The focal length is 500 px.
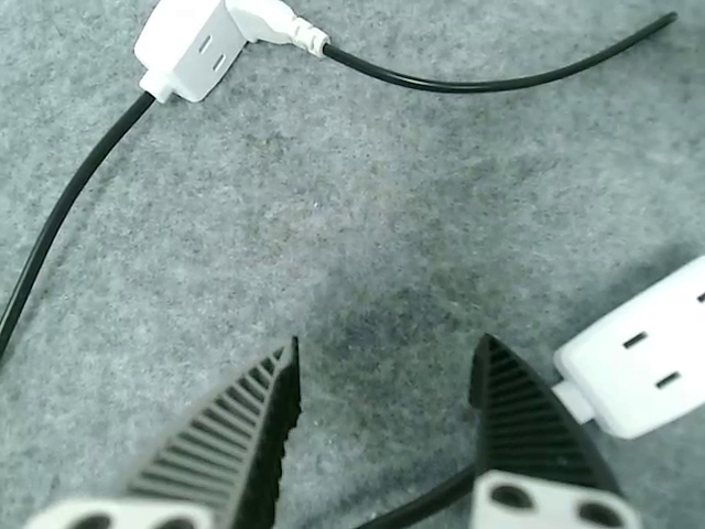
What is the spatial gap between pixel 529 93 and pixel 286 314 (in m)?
0.109

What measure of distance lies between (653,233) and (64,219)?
0.666ft

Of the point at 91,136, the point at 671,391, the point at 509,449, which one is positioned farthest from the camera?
the point at 91,136

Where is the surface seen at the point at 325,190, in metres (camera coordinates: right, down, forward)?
(-0.008, -0.026, 0.170)

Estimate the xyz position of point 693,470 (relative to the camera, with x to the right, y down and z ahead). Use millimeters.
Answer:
(95, 56, 136)

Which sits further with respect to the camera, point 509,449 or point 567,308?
point 567,308

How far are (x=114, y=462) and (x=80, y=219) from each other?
86 mm

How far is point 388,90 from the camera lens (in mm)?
174

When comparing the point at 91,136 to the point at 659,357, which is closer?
the point at 659,357

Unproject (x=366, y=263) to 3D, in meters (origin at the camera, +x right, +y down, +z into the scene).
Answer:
(0.005, -0.001, 0.163)

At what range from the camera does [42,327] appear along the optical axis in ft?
0.582

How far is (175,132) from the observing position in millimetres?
183

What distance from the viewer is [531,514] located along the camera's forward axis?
0.234ft

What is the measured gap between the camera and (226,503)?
0.079 metres

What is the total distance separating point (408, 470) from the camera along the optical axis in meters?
0.147

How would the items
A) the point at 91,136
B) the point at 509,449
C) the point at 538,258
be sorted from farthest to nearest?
the point at 91,136 > the point at 538,258 > the point at 509,449

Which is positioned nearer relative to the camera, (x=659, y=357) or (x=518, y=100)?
(x=659, y=357)

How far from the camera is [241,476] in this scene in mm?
84

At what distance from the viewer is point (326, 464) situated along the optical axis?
0.505 ft

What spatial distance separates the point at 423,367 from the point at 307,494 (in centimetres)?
5.2

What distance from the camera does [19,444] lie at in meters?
0.172

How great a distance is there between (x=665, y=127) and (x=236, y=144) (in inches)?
5.63

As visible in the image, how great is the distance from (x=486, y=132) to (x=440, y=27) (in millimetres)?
43
